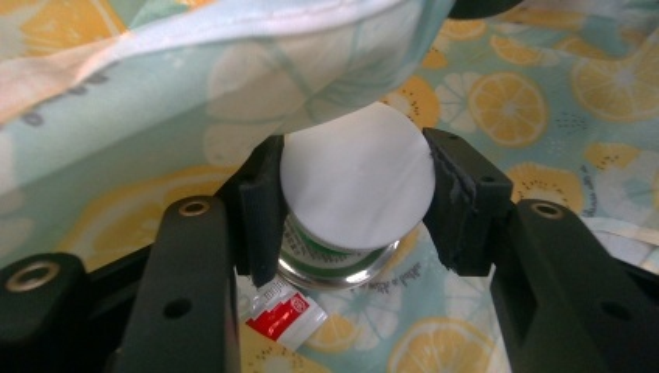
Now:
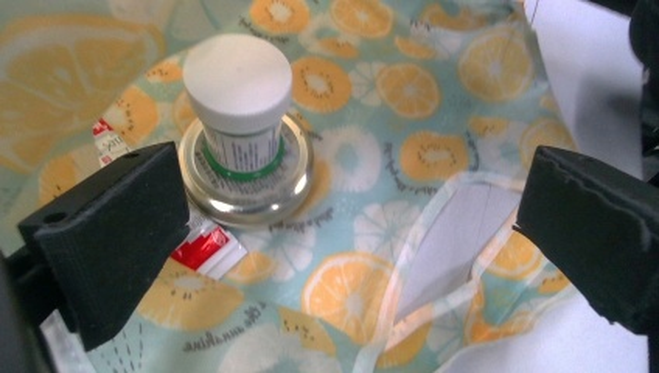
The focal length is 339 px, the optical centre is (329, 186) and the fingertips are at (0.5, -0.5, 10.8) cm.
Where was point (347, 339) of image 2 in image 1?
out of view
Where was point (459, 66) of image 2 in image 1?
[573, 74]
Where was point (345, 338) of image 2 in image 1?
out of view
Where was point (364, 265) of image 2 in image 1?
[456, 334]
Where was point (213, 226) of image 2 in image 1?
[292, 292]
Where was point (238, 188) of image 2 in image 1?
[323, 257]
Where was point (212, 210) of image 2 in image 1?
[290, 274]
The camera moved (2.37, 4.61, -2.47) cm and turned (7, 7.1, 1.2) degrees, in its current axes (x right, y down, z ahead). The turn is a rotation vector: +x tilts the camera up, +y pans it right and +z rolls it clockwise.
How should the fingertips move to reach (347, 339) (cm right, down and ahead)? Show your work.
Match in image 1: out of view, so can't triangulate
Depth ≈ 15.4 cm
Right of the camera = (x − centre x) × depth / focal length = (347 − 329) × 15.4 / 339 = 0.8 cm
Down from the camera = (y − centre y) × depth / focal length = (339 − 186) × 15.4 / 339 = 7.0 cm
Offset = (right, down, depth) − fingertips = (0.8, 7.0, 15.4) − (0.5, -0.5, 10.8) = (0.3, 7.5, 4.6) cm
Between the fingers? no
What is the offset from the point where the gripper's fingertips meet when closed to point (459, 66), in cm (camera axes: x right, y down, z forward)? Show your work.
Match in image 1: (573, 74)
Lens distortion: small
Corrected for the turn = (573, 74) rotated by (-7, -7.1, -1.2) degrees = (506, 121)
Shift in y = 121 − 66 = 55 px
Pixels from centre = 121 − 186 = -65 px
Depth = (focal length × move down − pixels from centre × move ahead) / shift = (339 × 4.61 − (-65) × (-2.47)) / 55 = (1562.79 − 160.55) / 55 = 1402.24 / 55 = 25.5 cm
Right of the camera ≈ 9.8 cm
Down from the camera ≈ -9.2 cm
Offset = (right, down, depth) − fingertips = (9.8, -9.2, 25.5) − (0.5, -0.5, 10.8) = (9.3, -8.7, 14.7) cm
Between the fingers? no
